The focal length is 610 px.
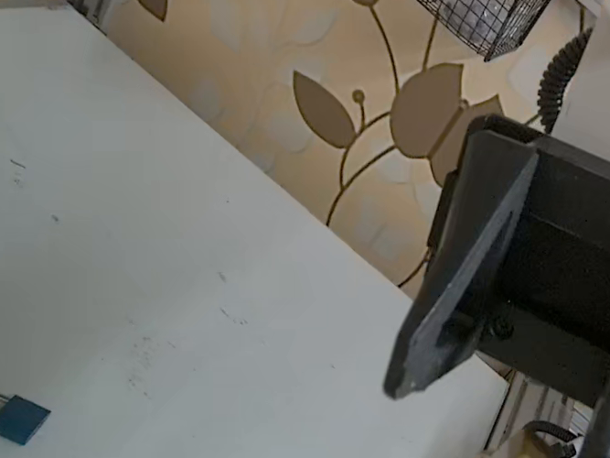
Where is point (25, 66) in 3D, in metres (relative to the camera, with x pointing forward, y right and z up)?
(0.782, -0.269, 0.162)

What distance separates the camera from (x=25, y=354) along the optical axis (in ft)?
1.810

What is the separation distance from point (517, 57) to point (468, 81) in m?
0.067

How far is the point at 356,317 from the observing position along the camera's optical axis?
71.3 centimetres

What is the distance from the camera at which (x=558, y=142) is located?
17.8cm

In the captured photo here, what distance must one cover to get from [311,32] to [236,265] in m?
0.300

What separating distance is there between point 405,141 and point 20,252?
40.3cm

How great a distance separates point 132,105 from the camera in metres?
0.810

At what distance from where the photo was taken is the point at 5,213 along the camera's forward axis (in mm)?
635

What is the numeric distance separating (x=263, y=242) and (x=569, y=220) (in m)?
0.578

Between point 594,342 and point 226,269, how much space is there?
53.5 centimetres

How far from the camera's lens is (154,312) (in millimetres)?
620

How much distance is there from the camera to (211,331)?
0.627 metres

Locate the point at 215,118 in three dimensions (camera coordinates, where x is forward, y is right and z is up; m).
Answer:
(0.934, -0.107, 0.143)

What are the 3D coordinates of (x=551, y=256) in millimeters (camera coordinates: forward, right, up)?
(181, 76, -8)

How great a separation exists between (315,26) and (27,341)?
0.452m

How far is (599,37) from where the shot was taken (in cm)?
15.7

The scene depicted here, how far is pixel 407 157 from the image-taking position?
797 millimetres
